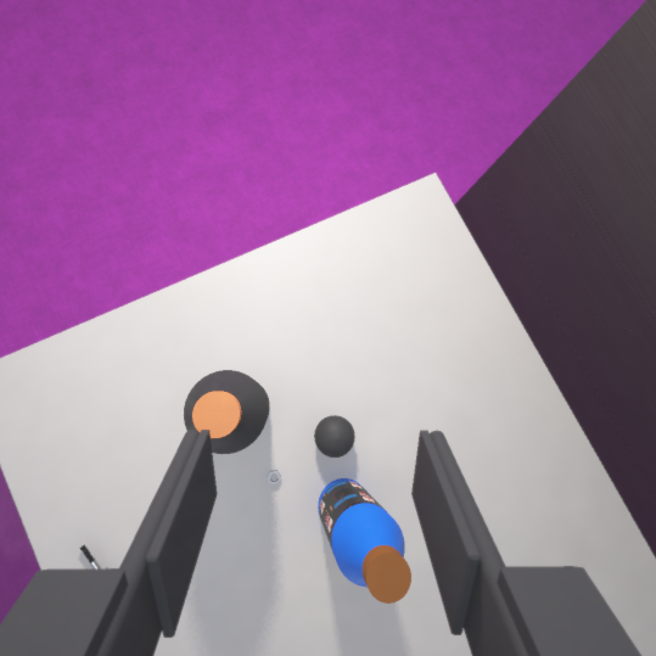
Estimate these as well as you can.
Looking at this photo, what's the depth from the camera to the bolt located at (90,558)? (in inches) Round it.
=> Looks like 15 in.
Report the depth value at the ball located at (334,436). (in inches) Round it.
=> Depth: 15 in.
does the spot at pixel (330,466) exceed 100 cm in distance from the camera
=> nope
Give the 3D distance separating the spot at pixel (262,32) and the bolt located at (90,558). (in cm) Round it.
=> Estimated: 141 cm.
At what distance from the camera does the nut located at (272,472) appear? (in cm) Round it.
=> Depth: 41 cm.
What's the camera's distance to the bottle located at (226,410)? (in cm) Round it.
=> That's 25 cm.
